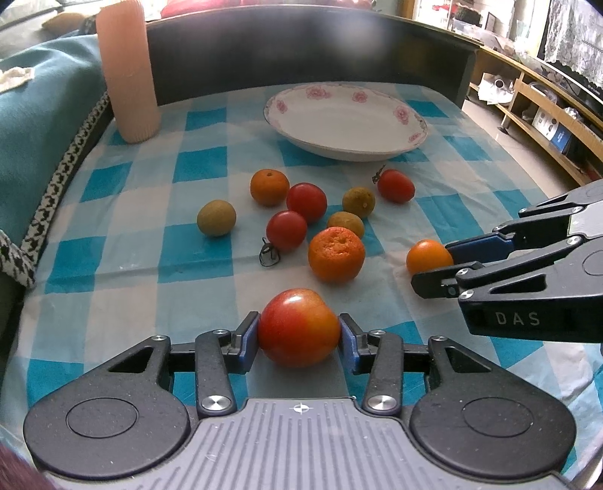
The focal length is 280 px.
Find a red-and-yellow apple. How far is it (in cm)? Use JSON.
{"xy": [297, 328], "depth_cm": 11.9}
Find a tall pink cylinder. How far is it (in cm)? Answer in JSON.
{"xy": [128, 71], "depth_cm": 21.2}
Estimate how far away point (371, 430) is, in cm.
5.3
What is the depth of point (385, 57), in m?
0.356
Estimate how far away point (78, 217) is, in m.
0.204
